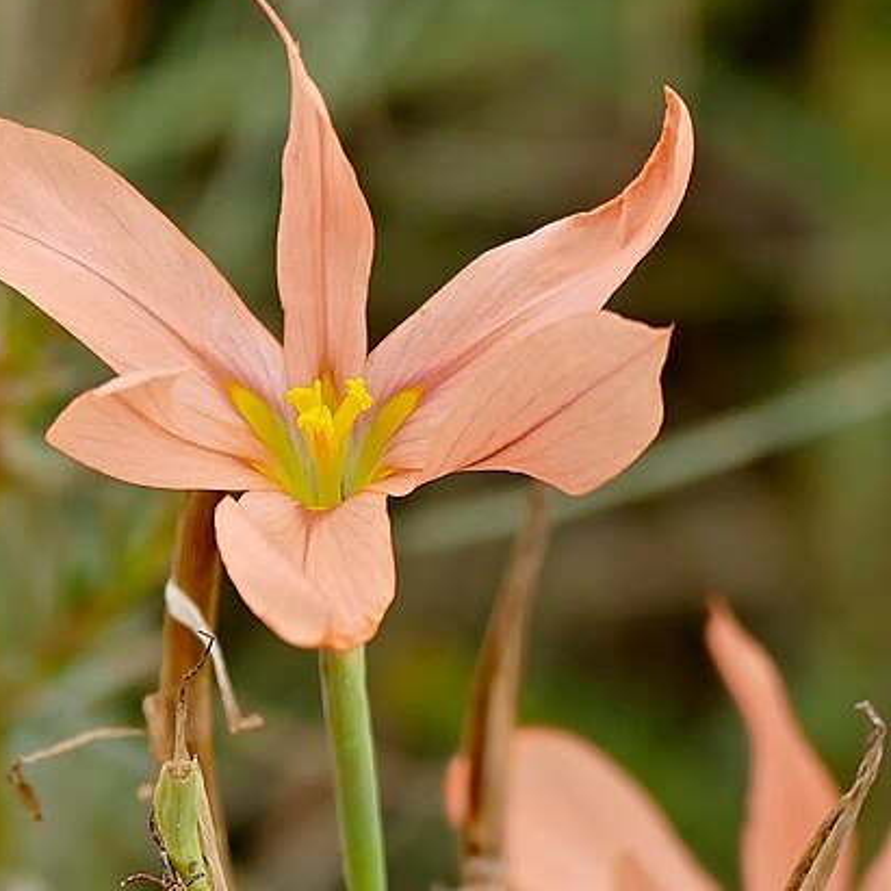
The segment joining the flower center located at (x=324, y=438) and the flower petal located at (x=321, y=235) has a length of 15 mm.
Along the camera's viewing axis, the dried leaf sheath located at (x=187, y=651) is 219 mm out.
